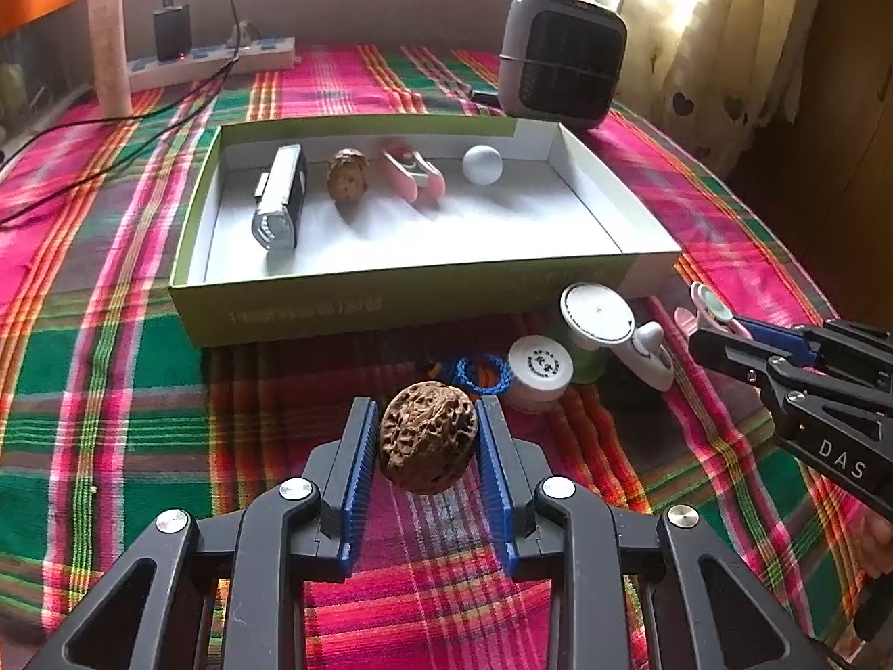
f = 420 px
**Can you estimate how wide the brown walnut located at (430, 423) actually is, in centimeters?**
about 2.5 cm

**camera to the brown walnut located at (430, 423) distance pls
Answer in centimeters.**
about 10.1 cm

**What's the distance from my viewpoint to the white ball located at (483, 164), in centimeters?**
about 25.4 cm

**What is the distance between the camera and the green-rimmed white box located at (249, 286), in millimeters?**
about 139 mm

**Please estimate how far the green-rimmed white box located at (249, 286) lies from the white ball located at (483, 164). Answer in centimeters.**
about 17.2 cm

